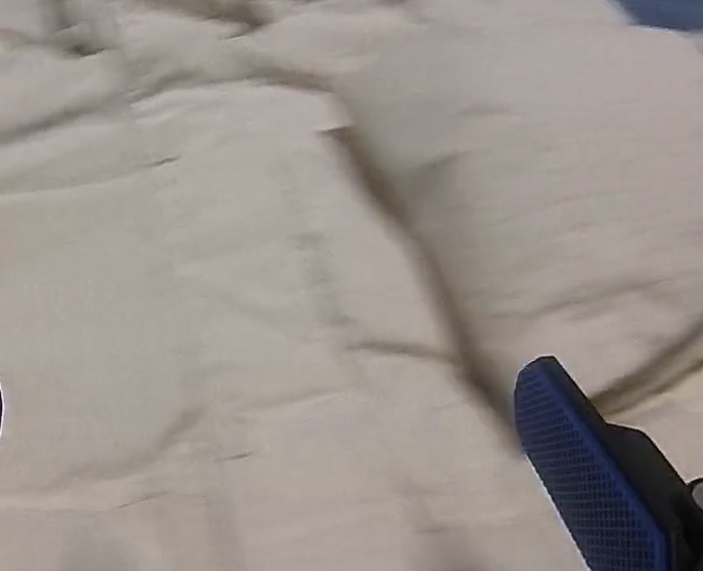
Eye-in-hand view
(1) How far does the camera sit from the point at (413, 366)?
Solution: 25.5cm.
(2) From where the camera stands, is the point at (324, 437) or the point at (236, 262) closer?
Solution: The point at (324, 437).
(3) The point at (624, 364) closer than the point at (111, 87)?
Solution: Yes.
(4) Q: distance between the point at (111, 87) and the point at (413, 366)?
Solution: 20.4cm.
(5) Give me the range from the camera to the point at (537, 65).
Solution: 29.6cm.
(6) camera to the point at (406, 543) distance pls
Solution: 19.5cm.
